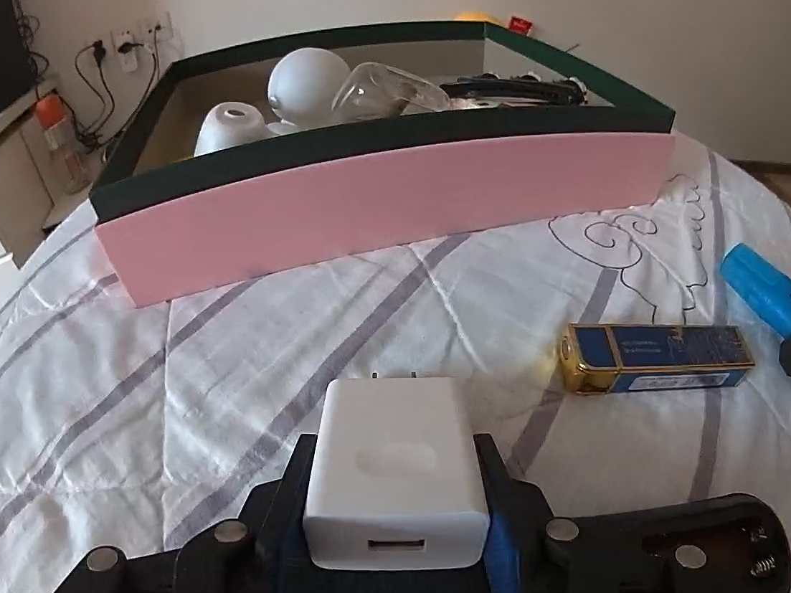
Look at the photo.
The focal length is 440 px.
1. Before I do anything, I need to know how wide the charger at (391, 472) is.
~0.037 metres
2. Estimate the real-world distance between the charger at (391, 472) and the box at (388, 198).
~0.114 metres
3. Guess how far the quilt at (115, 378) is from the lens.
~0.142 metres
